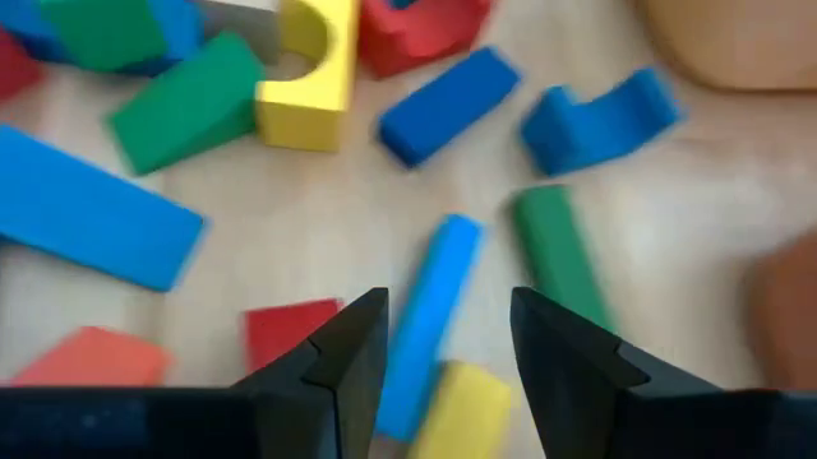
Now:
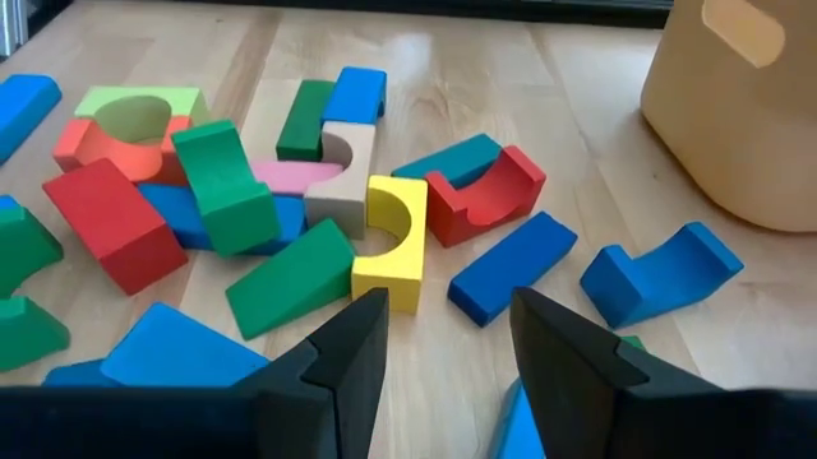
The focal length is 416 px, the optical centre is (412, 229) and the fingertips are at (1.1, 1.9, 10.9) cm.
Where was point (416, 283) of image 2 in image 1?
[334, 115]
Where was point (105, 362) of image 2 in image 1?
out of view
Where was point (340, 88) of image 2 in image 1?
out of view
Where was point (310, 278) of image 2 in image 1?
[210, 108]
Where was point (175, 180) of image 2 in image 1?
out of view
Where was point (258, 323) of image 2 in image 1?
[151, 156]
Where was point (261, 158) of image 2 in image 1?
out of view
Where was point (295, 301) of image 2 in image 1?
[193, 134]
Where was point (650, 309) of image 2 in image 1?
[585, 158]
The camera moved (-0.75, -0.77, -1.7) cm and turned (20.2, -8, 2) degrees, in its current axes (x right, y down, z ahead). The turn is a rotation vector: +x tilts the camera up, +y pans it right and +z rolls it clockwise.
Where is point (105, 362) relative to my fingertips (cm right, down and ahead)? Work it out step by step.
Match in image 1: out of view, so can't triangulate
Estimated depth ≈ 14.2 cm
Right of the camera = (x - centre x) * depth / focal length = (105 - 412) * 14.2 / 416 = -10.5 cm
Down from the camera = (y - centre y) * depth / focal length = (362 - 229) * 14.2 / 416 = 4.5 cm
Offset = (right, down, depth) - fingertips = (-10.5, 4.5, 14.2) - (1.1, 1.9, 10.9) = (-11.6, 2.6, 3.3) cm
Between the fingers? no
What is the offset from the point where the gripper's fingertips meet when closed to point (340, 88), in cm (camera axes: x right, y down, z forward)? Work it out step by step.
Match in image 1: out of view, so can't triangulate
Estimated depth ≈ 25.8 cm
Right of the camera = (x - centre x) * depth / focal length = (340 - 412) * 25.8 / 416 = -4.5 cm
Down from the camera = (y - centre y) * depth / focal length = (88 - 229) * 25.8 / 416 = -8.7 cm
Offset = (right, down, depth) - fingertips = (-4.5, -8.7, 25.8) - (1.1, 1.9, 10.9) = (-5.6, -10.6, 14.9) cm
Between the fingers? no
